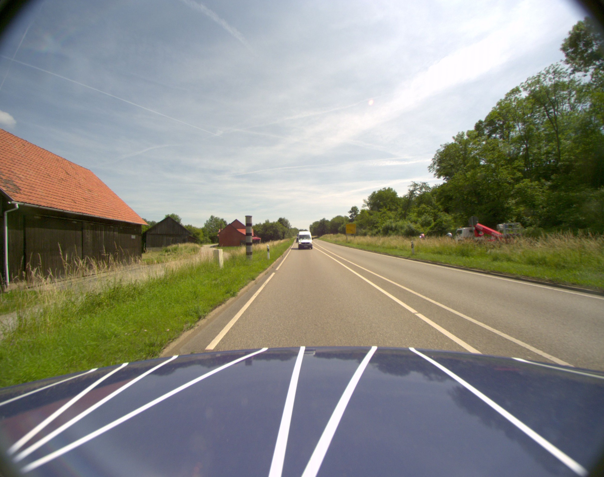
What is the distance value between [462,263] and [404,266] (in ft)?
8.22

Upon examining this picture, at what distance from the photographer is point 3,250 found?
415 inches

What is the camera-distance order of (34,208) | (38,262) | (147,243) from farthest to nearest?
1. (147,243)
2. (38,262)
3. (34,208)

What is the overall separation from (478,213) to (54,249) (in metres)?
42.2

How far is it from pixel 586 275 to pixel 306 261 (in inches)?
492

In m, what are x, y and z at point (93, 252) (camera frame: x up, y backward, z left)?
(-0.93, -16.38, 16.16)

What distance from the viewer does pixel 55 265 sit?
13150mm

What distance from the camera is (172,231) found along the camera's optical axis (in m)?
59.7

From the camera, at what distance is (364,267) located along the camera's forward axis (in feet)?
37.4

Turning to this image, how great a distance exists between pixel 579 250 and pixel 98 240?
2744cm

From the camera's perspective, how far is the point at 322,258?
16971 millimetres

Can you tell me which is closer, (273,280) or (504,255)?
(273,280)

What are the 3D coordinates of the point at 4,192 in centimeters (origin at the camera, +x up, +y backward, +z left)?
(240, -1043, 1468)

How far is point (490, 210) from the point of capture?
30.0 metres

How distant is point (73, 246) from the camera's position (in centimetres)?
1457

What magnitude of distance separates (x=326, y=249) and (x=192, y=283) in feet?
69.3

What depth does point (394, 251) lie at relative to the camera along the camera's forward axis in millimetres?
18694

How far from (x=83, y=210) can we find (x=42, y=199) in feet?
9.81

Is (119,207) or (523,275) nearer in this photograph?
(523,275)

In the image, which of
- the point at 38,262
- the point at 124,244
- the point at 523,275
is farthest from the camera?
the point at 124,244

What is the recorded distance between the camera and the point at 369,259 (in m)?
15.2

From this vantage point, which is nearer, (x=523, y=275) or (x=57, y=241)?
(x=523, y=275)

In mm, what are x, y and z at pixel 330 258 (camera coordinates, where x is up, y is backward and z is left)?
(-1380, -16270, -2054)
